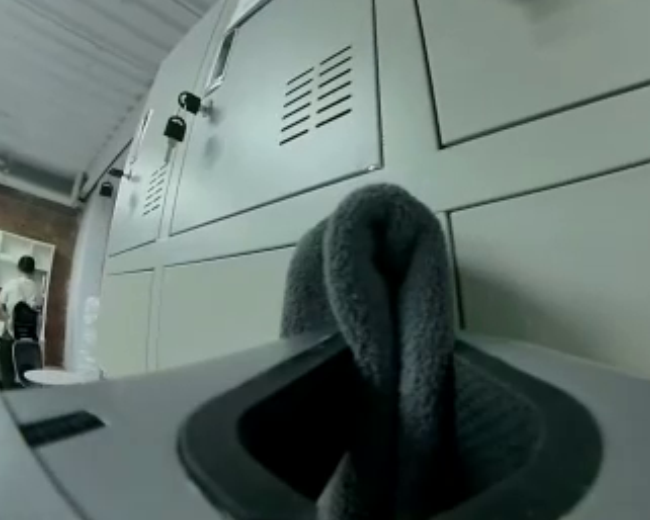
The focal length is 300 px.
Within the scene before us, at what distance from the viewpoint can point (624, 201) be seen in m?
0.074

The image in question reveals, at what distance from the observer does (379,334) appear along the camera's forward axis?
94 millimetres

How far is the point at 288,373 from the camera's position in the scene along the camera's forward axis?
3.19 inches

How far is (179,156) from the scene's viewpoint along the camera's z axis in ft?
1.139

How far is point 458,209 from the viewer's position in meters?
0.119

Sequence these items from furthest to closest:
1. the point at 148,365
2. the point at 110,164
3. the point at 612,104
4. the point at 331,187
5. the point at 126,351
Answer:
the point at 110,164, the point at 126,351, the point at 148,365, the point at 331,187, the point at 612,104

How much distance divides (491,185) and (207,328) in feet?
0.726

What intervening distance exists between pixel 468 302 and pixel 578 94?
0.319ft

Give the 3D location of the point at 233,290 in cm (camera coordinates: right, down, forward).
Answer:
(-6.4, 2.2, 22.2)

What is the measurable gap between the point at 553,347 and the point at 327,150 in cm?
15.2

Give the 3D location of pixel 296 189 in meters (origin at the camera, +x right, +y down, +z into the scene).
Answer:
(-0.018, -0.043, 0.189)

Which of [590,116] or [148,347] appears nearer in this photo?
[590,116]

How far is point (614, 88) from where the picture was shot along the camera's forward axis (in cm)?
7.2

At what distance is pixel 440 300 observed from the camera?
0.092m

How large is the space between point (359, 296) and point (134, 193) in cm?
49.7

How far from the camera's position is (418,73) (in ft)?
0.446

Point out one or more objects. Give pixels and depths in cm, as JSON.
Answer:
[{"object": "cloth", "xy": [383, 357], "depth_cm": 9.3}]

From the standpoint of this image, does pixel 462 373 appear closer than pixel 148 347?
Yes
